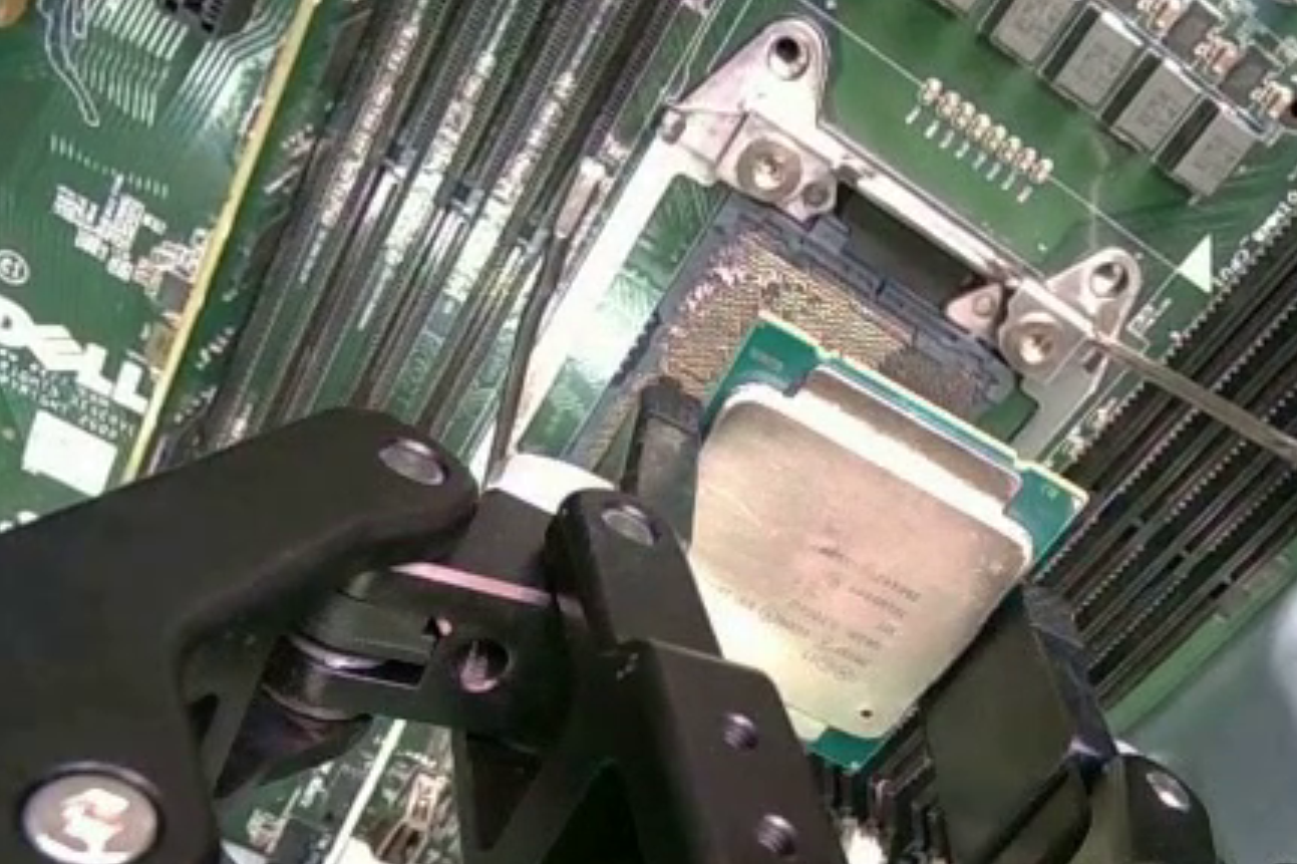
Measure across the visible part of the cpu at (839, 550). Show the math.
Actual size ≈ 4.2 cm
Opposite edges: (699, 461), (973, 636)
Size in pixels = √((973 - 699)² + (636 - 461)²) = 325 px
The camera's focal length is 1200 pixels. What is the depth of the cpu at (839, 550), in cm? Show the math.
Depth = focal length · actual size / size in pixels = 1200 · 4.2 / 325 = 15.5 cm
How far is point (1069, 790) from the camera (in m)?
0.128
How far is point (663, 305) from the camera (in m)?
0.176
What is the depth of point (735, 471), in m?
0.145
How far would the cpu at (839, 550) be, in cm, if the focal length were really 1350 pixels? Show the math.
Depth = focal length · actual size / size in pixels = 1350 · 4.2 / 325 = 17.4 cm
